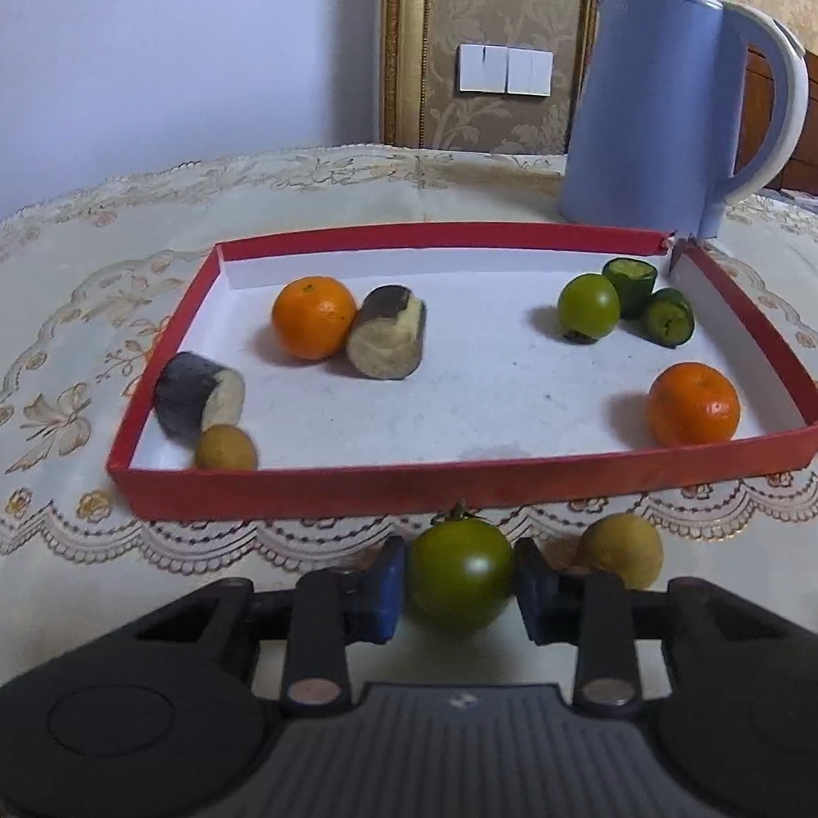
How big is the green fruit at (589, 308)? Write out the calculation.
Real size ≈ 3.5 cm
Opposite edges: (574, 277), (602, 336)
Apparent size = √((602 - 574)² + (336 - 277)²) = 65 px
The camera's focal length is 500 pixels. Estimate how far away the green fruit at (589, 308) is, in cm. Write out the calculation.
Distance from the camera = focal length × real size / apparent size = 500 × 3.5 / 65 = 26.9 cm
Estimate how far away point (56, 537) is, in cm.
15.9
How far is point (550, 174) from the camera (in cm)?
51.8
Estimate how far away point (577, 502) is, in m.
0.197
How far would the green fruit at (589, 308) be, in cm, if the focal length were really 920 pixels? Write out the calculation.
Distance from the camera = focal length × real size / apparent size = 920 × 3.5 / 65 = 49.5 cm
